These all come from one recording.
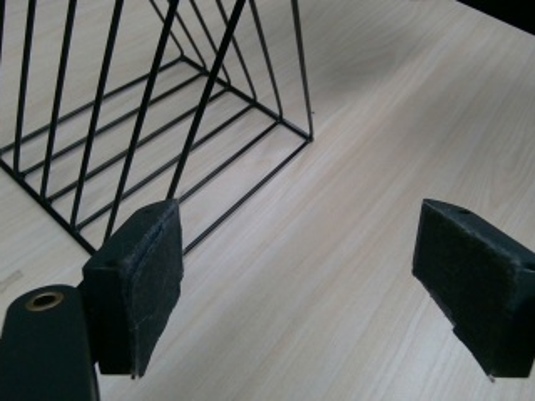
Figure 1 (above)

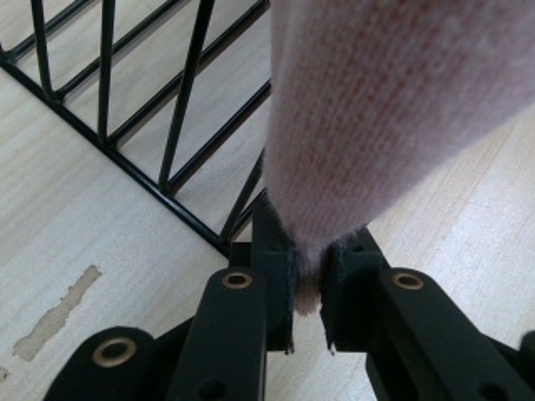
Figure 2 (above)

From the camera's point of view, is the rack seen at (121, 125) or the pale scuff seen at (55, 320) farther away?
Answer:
Checking the pale scuff seen at (55, 320) against the rack seen at (121, 125), the farther from the camera turns out to be the rack.
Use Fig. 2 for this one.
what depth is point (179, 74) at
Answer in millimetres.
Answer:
Looking through the camera, point (179, 74) is about 162 millimeters away.
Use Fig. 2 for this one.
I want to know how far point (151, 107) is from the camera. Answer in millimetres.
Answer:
The camera is separated from point (151, 107) by 158 millimeters.
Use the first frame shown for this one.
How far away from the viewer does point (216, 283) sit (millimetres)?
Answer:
Point (216, 283) is at a depth of 235 millimeters.
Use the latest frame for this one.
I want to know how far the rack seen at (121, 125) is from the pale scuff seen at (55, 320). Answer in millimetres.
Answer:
The distance from the rack seen at (121, 125) to the pale scuff seen at (55, 320) is 79 millimeters.
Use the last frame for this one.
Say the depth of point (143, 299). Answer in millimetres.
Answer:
The z-distance from the camera to point (143, 299) is 136 millimeters.
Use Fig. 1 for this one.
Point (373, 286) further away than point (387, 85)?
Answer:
no
